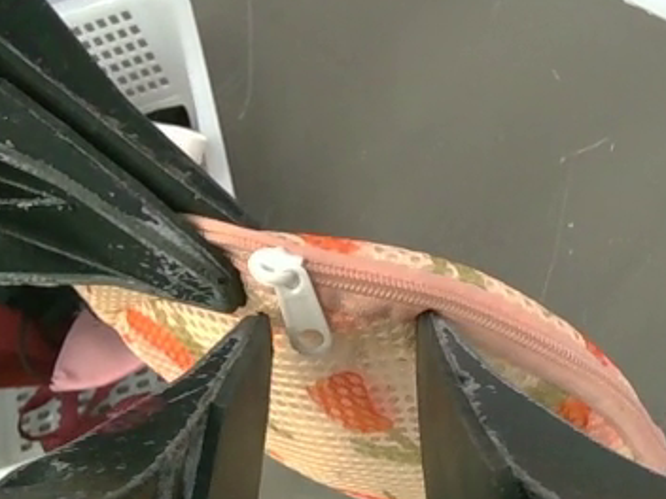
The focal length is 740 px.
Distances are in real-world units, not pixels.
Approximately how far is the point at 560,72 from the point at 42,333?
0.438 m

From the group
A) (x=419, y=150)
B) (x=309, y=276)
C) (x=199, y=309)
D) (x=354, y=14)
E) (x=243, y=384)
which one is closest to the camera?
(x=243, y=384)

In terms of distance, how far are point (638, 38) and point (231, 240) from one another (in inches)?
21.35

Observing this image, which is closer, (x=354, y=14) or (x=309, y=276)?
(x=309, y=276)

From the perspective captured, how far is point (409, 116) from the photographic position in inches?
23.60

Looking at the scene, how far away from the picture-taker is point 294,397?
16.7 cm

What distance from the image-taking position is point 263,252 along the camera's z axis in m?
0.141

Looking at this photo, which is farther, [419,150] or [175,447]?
[419,150]

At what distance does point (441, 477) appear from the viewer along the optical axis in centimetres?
9.8

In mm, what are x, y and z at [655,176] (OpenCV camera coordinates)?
(239, -54, 537)

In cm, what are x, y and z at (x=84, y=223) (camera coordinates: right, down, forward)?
(-4.9, -0.5, 14.8)

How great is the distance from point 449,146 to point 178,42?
0.754 feet

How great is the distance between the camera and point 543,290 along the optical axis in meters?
0.523

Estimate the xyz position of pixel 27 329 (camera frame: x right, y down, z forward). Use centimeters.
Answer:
(-20.7, 5.4, 51.2)

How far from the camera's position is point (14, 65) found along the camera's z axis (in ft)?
0.438

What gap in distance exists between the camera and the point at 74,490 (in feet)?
0.223

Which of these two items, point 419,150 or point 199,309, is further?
point 419,150

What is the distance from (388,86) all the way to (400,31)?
57 mm

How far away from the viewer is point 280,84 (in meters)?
0.638

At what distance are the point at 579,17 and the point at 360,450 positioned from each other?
1.729 ft

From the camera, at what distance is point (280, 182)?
23.65 inches

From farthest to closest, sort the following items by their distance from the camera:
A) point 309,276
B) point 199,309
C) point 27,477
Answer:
1. point 199,309
2. point 309,276
3. point 27,477

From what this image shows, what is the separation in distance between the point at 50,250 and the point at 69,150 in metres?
0.035
